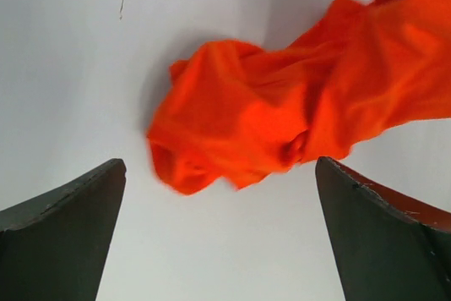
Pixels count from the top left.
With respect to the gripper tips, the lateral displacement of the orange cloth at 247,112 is 0.8 in to the right.
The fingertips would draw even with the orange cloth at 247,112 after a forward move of 3.4 in.
